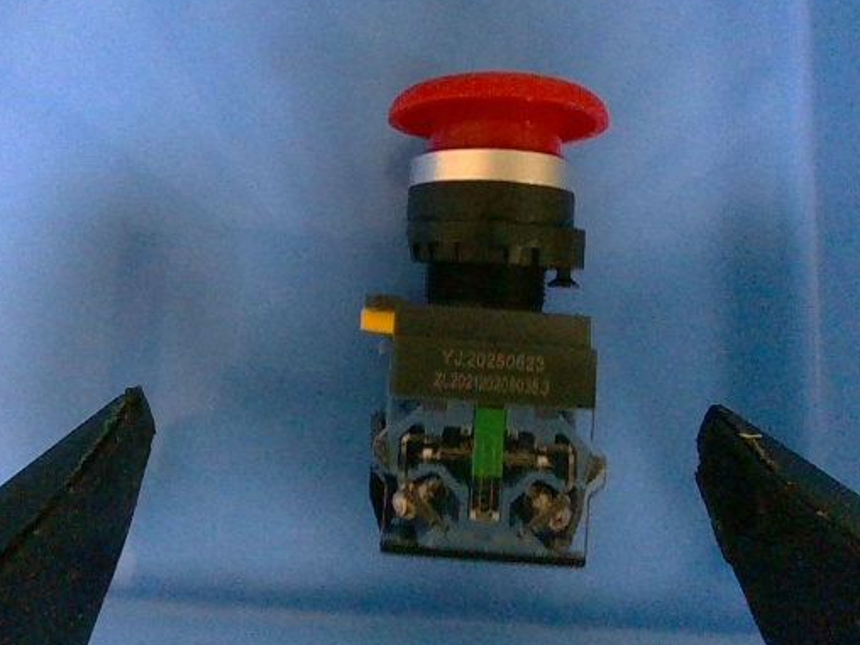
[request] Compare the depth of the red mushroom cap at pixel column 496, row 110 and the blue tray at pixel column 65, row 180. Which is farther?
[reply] the blue tray
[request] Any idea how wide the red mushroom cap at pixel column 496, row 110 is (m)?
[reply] around 0.012 meters
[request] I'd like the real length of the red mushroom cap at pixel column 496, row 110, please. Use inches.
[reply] around 1.3 inches
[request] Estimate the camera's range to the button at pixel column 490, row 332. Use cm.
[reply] around 10.2 centimeters
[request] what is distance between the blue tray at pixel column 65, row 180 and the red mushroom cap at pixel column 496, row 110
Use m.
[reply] around 0.089 meters
